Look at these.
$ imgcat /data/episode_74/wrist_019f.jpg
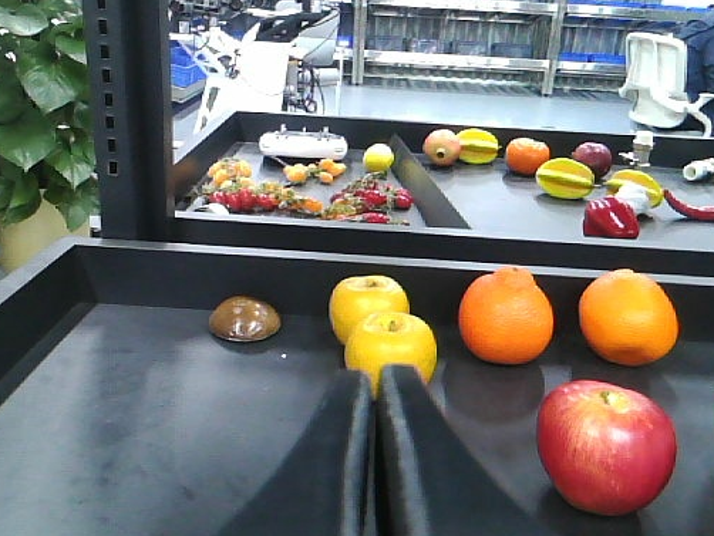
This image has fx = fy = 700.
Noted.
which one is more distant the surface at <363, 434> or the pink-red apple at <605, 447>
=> The pink-red apple at <605, 447>.
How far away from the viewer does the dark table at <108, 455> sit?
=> 54.2 centimeters.
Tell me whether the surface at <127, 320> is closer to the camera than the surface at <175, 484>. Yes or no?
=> No.
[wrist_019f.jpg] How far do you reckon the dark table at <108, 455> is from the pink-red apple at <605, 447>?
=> 36.4 centimeters.
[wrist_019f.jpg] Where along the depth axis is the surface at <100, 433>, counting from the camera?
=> 56.8 centimeters.
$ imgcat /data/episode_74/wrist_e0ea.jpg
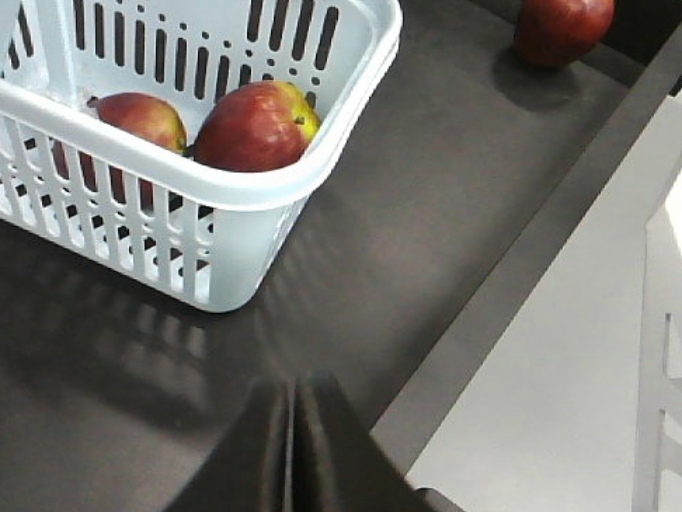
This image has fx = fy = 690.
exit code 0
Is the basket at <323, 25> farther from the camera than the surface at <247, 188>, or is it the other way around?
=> The basket at <323, 25>.
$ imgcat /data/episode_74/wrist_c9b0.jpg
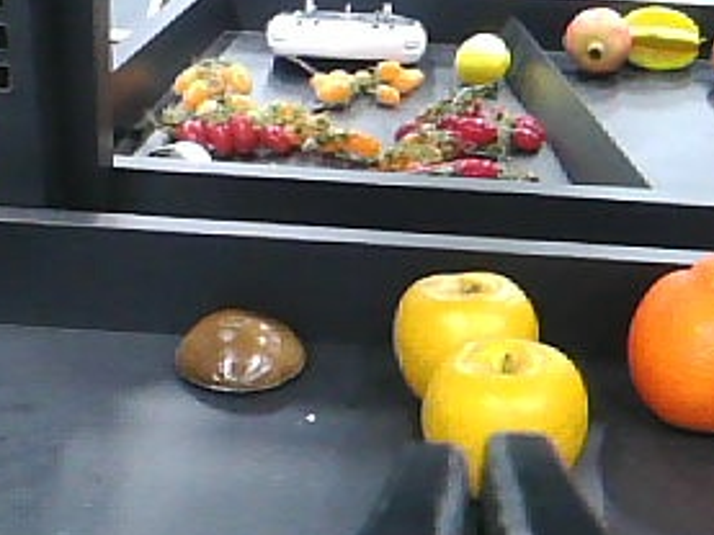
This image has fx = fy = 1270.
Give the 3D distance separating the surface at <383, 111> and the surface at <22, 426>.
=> 69.2 centimeters.
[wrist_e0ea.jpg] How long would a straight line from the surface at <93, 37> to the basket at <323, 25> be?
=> 17.4 centimeters.
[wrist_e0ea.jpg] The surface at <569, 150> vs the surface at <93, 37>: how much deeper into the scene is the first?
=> 11.2 centimeters.
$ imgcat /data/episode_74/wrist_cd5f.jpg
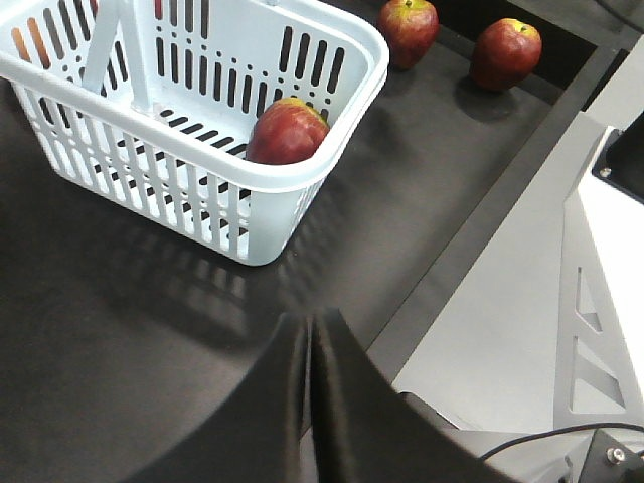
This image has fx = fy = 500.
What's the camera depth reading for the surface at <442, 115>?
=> 59.3 centimeters.
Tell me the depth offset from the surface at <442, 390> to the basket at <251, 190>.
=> -78.8 centimeters.
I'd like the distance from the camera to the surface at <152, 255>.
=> 41.6 centimeters.
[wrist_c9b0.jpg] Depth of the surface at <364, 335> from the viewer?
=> 80.1 centimeters.
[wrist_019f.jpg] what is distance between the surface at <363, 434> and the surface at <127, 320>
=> 70.1 centimeters.
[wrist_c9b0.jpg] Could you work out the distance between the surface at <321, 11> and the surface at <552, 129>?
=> 35.8 centimeters.
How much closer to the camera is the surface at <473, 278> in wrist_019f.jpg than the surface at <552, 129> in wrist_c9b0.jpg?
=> 47.2 centimeters.
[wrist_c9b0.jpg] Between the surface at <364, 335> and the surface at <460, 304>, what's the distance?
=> 11.8 centimeters.
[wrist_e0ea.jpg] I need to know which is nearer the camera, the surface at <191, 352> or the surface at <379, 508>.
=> The surface at <379, 508>.
